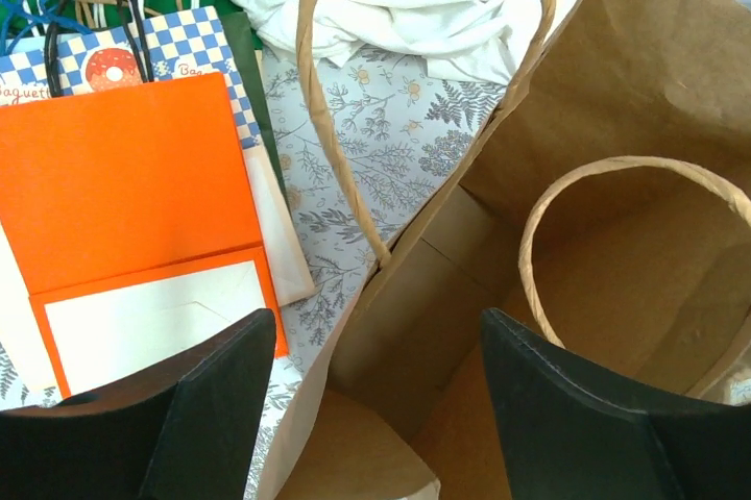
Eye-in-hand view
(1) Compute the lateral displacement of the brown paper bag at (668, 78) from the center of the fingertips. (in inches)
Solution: The lateral offset of the brown paper bag at (668, 78) from the gripper fingertips is 5.4 in to the right.
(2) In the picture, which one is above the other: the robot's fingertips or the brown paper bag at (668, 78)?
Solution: In the picture, the brown paper bag at (668, 78) is above the robot's fingertips.
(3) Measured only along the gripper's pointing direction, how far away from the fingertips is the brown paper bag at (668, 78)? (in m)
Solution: To be level with the brown paper bag at (668, 78), the gripper must still advance 0.120 m.
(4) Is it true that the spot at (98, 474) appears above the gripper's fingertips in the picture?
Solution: No.
